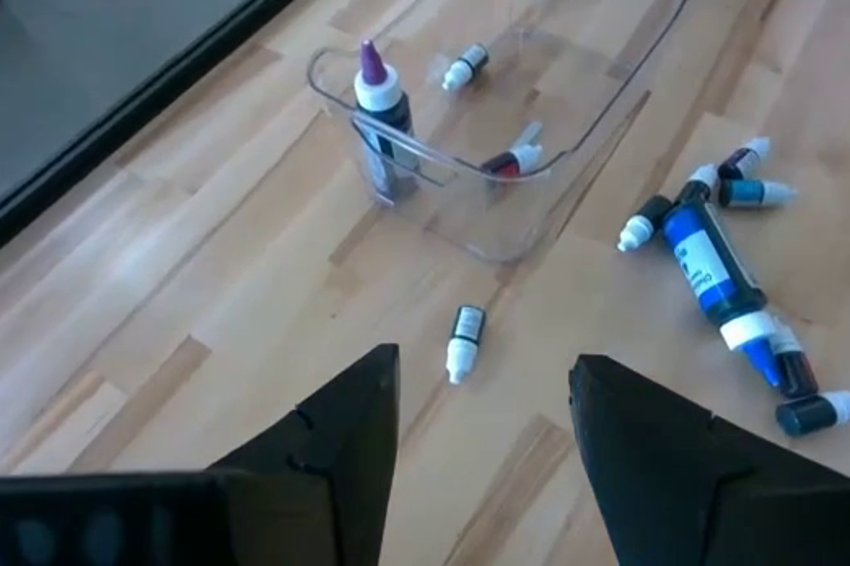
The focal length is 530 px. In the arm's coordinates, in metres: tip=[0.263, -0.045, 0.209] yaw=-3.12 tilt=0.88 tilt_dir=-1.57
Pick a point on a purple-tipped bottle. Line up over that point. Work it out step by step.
Purple-tipped bottle: at (393, 161)
Going straight down, the gripper lands at: (456, 507)
Gap right in the image ≈ -0.038 m
Gap up in the image ≈ 0.191 m
Image right, in the arm's axes = (cos(yaw), sin(yaw)) = (cos(-3.12), sin(-3.12)) = (-1.000, -0.022)
Image up, in the arm's axes = (-sin(yaw), cos(yaw)) = (0.022, -1.000)
Move = gap right × image right + gap up × image up = -0.038 × (-1.000, -0.022) + 0.191 × (0.022, -1.000) = (0.042, -0.190) m
Target = tip + move = (0.263, -0.045) + (0.042, -0.190) = (0.305, -0.235) m
Distance to move = √(0.042² + (-0.190)²) = 0.195 m
Lined up already (within 0.02 m)? 0.195 ≥ 0.02, so no
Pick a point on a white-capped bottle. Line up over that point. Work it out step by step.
White-capped bottle: at (468, 324)
Going straight down, the gripper lands at: (456, 507)
Gap right in the image ≈ 0.008 m
Gap up in the image ≈ 0.103 m
Image right, in the arm's axes = (cos(yaw), sin(yaw)) = (cos(-3.12), sin(-3.12)) = (-1.000, -0.022)
Image up, in the arm's axes = (-sin(yaw), cos(yaw)) = (0.022, -1.000)
Move = gap right × image right + gap up × image up = 0.008 × (-1.000, -0.022) + 0.103 × (0.022, -1.000) = (-0.006, -0.103) m
Target = tip + move = (0.263, -0.045) + (-0.006, -0.103) = (0.257, -0.148) m
Distance to move = √((-0.006)² + (-0.103)²) = 0.103 m
Lined up already (within 0.02 m)? 0.103 ≥ 0.02, so no
